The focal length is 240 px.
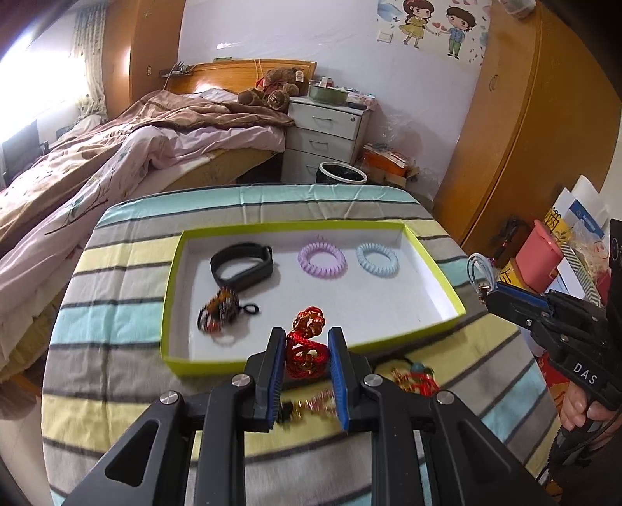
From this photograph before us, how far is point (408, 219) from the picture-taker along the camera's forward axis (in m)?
0.38

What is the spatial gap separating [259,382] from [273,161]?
57.46 inches

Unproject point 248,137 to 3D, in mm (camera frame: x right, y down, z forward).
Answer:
(-259, -578, 889)

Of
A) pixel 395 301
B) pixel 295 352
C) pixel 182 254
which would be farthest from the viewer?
pixel 395 301

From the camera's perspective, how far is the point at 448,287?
0.23 metres

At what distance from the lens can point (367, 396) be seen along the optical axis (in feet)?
0.24

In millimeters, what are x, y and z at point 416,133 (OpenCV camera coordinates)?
(719, -921, 1269)

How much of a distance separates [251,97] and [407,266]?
131.1 centimetres

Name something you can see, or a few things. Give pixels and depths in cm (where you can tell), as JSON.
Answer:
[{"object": "red cord bracelet", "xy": [304, 342]}, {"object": "green-rimmed white tray", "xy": [435, 269], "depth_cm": 25.0}, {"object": "purple coil ring", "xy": [321, 260]}, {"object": "dark beaded bracelet", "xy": [219, 311]}, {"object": "bed", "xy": [116, 155]}, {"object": "bin", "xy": [341, 173]}]

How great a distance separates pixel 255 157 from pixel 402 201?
861mm

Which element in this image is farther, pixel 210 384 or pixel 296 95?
pixel 296 95

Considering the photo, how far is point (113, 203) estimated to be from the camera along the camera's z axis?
1.457ft

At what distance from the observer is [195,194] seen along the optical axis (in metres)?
0.33

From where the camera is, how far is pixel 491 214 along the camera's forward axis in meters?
0.73

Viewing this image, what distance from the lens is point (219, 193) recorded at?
0.34m

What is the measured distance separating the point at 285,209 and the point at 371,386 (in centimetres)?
29.8

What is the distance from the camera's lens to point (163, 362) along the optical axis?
0.16 metres

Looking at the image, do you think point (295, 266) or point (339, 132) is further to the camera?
point (339, 132)
